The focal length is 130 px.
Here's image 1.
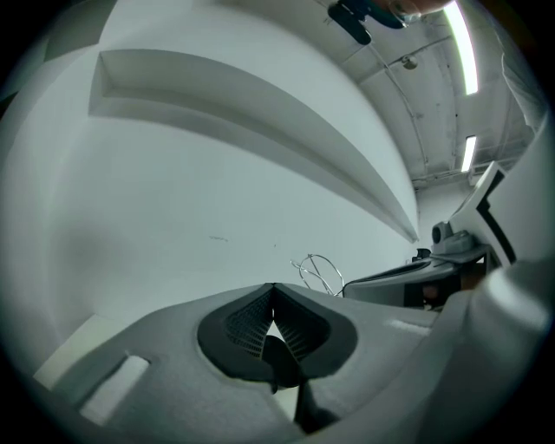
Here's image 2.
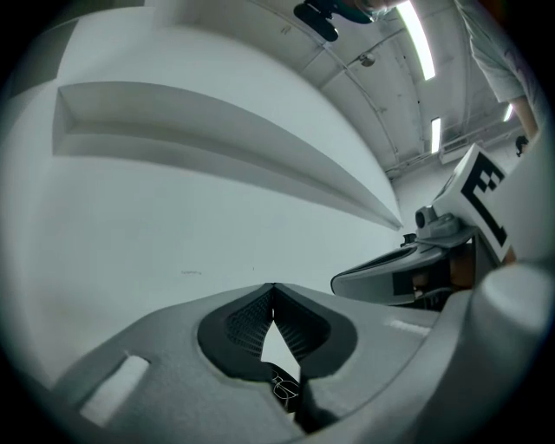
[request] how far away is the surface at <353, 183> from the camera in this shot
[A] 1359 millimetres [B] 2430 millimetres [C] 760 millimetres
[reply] [C] 760 millimetres
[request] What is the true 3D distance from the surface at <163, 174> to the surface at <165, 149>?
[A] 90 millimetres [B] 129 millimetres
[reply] [A] 90 millimetres
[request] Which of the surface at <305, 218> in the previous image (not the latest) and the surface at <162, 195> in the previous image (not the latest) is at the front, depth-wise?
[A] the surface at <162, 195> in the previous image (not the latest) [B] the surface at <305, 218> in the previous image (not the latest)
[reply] [A] the surface at <162, 195> in the previous image (not the latest)
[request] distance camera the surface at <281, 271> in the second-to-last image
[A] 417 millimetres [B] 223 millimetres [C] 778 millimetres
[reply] [A] 417 millimetres
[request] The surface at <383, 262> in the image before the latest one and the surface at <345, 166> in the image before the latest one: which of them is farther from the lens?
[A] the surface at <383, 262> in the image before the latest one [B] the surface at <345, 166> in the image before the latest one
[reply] [A] the surface at <383, 262> in the image before the latest one
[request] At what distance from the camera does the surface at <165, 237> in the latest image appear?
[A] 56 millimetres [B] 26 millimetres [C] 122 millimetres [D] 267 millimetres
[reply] [D] 267 millimetres
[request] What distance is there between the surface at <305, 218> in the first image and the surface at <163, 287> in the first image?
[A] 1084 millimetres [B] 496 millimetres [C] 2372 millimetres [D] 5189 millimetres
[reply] [B] 496 millimetres
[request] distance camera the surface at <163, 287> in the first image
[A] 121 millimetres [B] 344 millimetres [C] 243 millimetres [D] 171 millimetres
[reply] [C] 243 millimetres
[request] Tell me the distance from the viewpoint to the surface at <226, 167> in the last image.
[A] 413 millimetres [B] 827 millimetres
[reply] [A] 413 millimetres
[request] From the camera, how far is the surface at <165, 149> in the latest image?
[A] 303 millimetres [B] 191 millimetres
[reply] [A] 303 millimetres
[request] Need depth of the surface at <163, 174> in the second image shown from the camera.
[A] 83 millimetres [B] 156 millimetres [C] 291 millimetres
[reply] [C] 291 millimetres
